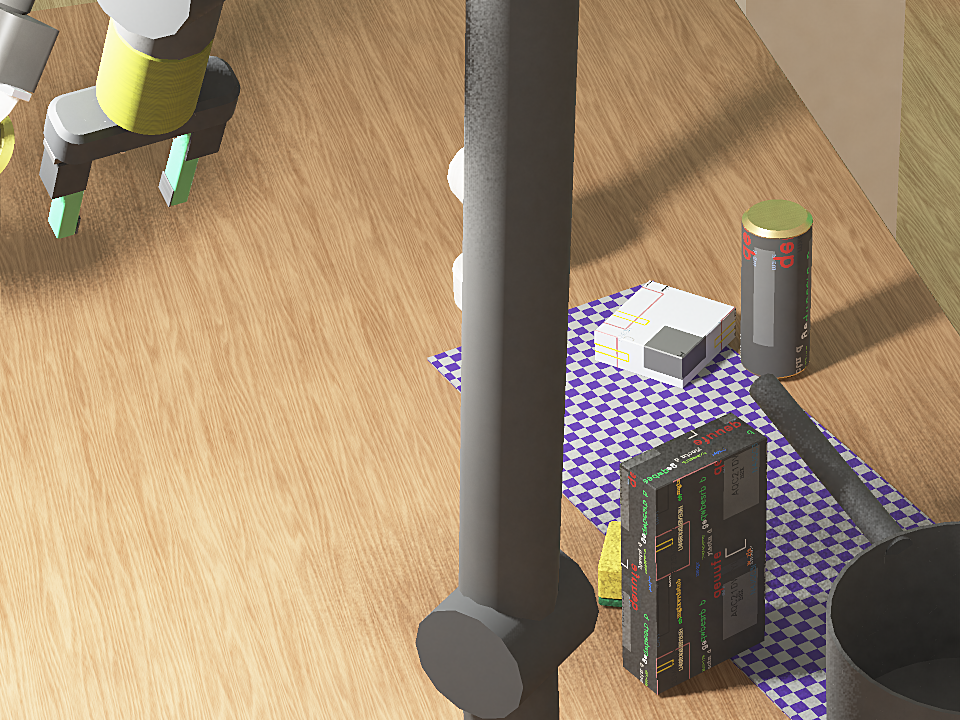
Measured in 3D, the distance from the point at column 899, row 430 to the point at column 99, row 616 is 2 ft.
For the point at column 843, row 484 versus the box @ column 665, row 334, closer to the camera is the point at column 843, row 484.
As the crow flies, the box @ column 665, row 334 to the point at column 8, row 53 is 2 ft.
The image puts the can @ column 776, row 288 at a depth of 8 ft.
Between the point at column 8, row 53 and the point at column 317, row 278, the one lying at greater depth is the point at column 317, row 278.
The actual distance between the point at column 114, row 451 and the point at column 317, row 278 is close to 1 ft.
